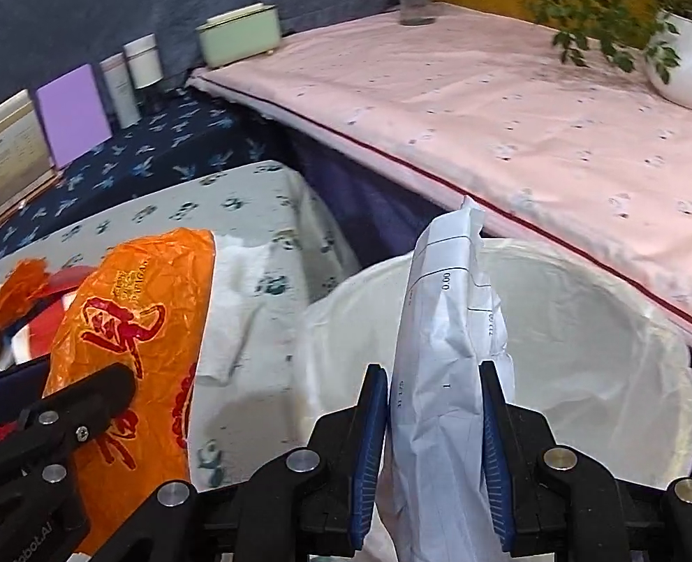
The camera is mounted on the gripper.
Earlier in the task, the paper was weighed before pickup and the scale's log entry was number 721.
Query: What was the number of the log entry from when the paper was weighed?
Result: Number 721
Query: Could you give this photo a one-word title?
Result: Tidying
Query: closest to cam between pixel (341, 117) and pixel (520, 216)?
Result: The closer one is pixel (520, 216).
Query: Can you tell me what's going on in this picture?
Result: A black robotic gripper holds a crumpled piece of printed white paper over a white-lined container, with an orange wrapper and cloth-covered tables around it.
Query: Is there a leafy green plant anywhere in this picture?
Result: Yes, there is a leafy green plant in the top right corner.
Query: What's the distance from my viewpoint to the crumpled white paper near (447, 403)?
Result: The depth is 10 centimetres.
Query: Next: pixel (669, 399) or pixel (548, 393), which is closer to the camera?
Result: Pixel (669, 399) is closer to the camera.
